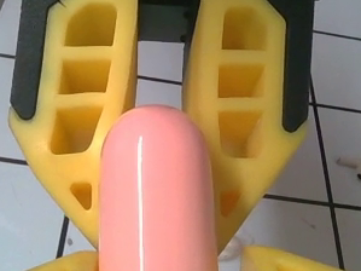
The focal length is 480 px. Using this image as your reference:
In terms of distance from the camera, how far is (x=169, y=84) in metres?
0.419

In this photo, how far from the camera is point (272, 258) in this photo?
0.085 metres

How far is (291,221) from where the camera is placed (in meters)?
0.369

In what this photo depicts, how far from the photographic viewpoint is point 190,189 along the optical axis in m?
0.085

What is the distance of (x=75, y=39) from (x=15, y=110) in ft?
0.070

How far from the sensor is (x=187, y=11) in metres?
0.151

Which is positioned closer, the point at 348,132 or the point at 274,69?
the point at 274,69

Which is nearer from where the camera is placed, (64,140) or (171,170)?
(171,170)

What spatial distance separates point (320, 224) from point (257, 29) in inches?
11.48

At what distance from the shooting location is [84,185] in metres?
0.106

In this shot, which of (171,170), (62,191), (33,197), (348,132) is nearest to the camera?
(171,170)

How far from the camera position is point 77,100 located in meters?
0.105

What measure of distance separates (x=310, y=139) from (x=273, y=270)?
0.351m

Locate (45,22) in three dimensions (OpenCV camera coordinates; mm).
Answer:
(-30, -25, 104)

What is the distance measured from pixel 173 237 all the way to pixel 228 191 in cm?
2.9

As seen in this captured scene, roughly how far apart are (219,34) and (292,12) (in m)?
0.018

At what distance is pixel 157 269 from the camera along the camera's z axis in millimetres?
79

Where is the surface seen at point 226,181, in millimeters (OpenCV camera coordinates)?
(10, 10, 107)

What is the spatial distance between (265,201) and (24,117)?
0.293m

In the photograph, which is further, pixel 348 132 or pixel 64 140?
pixel 348 132

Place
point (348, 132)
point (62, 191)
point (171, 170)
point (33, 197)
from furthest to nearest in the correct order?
point (348, 132)
point (33, 197)
point (62, 191)
point (171, 170)

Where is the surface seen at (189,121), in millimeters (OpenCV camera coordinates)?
(2, -3, 91)

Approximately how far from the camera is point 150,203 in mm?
82
